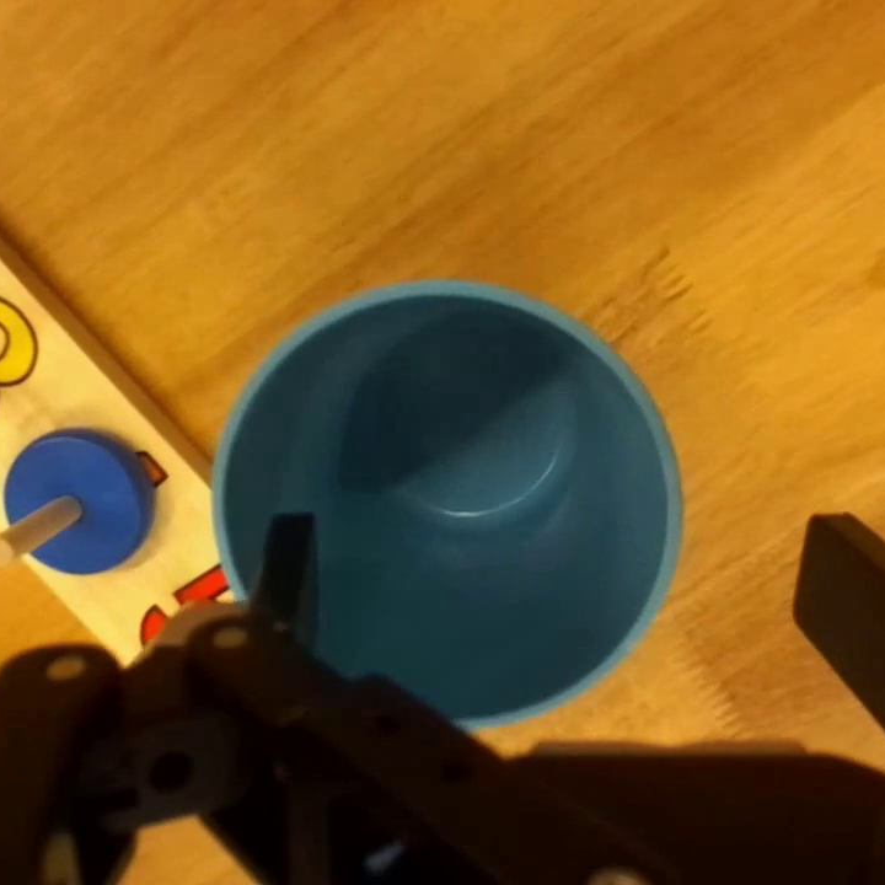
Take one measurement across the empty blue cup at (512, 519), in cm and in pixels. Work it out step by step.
Actual span ≈ 7.7 cm
Edges: (240, 396), (666, 589)
Span in pixels = sqrt((666 - 240)^2 + (589 - 396)^2) = 468 px
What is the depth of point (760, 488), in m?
0.23
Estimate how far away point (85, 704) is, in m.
0.10
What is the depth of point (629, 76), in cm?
20.9
